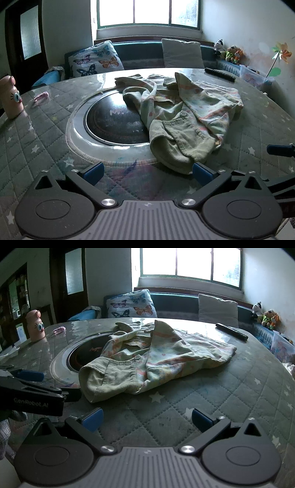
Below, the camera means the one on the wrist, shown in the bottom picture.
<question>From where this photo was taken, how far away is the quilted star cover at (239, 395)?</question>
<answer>21.3 centimeters</answer>
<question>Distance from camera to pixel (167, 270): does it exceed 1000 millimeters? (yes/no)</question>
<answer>yes</answer>
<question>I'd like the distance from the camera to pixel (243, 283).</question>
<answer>174.1 centimeters</answer>
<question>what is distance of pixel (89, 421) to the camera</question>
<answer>9.7 centimeters</answer>
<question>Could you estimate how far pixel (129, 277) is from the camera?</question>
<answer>163.5 centimeters</answer>
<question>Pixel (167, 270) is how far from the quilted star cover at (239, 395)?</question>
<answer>274.5 centimeters</answer>
